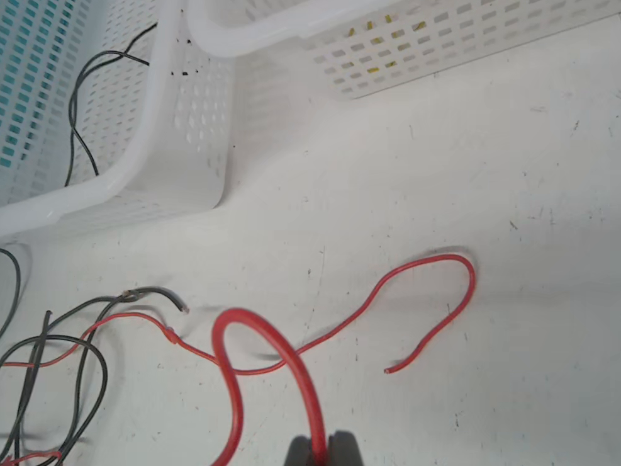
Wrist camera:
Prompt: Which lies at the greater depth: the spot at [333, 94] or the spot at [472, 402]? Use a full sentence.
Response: Measured from the camera, the farther of the spot at [333, 94] and the spot at [472, 402] is the spot at [333, 94].

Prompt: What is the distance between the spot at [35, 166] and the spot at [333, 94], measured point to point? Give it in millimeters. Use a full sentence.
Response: Taking depth into account, the spot at [35, 166] and the spot at [333, 94] are 299 mm apart.

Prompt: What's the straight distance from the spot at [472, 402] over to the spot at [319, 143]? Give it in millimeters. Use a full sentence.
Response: The direct distance between the spot at [472, 402] and the spot at [319, 143] works out to 173 mm.

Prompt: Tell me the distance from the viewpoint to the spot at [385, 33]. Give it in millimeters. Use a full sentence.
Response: The photo places the spot at [385, 33] at a depth of 219 mm.

